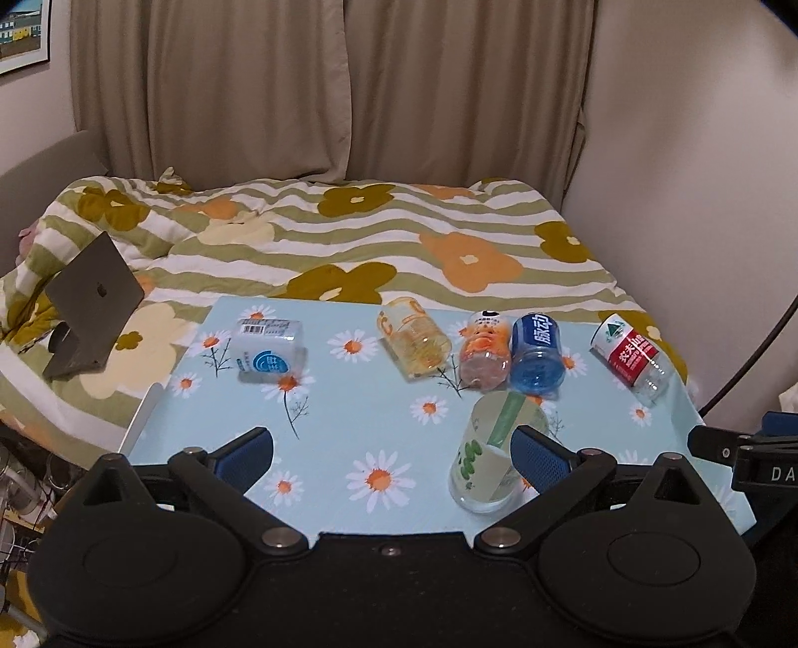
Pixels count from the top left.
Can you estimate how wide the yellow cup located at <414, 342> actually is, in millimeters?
My estimate is 63 mm.

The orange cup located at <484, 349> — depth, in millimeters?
It's about 387 mm away.

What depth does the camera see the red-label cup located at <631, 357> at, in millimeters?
Roughly 415 mm from the viewpoint.

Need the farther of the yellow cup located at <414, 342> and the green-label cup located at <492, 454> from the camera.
The yellow cup lies farther out.

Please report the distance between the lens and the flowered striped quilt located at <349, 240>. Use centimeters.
Somewhere near 100.2 cm.

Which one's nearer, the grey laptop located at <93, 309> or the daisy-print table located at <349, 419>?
The daisy-print table, I think.

